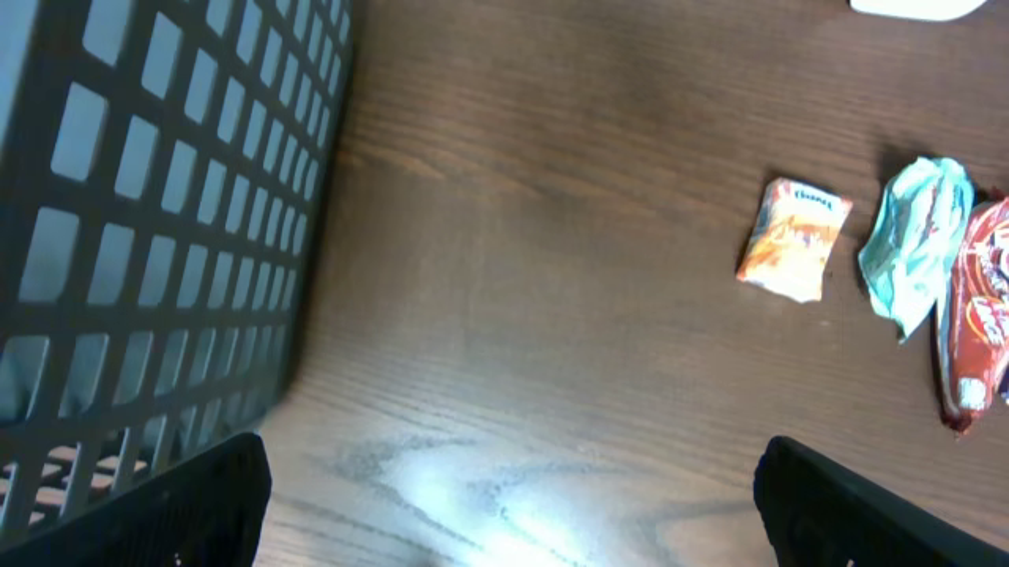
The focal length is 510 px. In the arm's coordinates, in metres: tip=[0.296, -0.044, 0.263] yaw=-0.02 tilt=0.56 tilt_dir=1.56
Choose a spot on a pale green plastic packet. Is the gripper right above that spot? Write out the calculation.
Pale green plastic packet: pixel (908, 252)
Spot straight below the gripper: (508, 371)
Error right in the picture ≈ 0.259 m
Error up in the picture ≈ 0.080 m
Picture right, in the arm's axes = (cos(yaw), sin(yaw)) = (cos(-0.02), sin(-0.02)) = (1.000, -0.020)
Picture up, in the arm's axes = (-sin(yaw), cos(yaw)) = (0.020, 1.000)
Move = error right × picture right + error up × picture up = 0.259 × (1.000, -0.020) + 0.080 × (0.020, 1.000) = (0.261, 0.075) m
Goal = tip + move = (0.296, -0.044) + (0.261, 0.075) = (0.557, 0.031) m
Distance to move = √(0.261² + 0.075²) = 0.272 m
Lined up (within 0.02 m)? 0.272 ≥ 0.02, so no
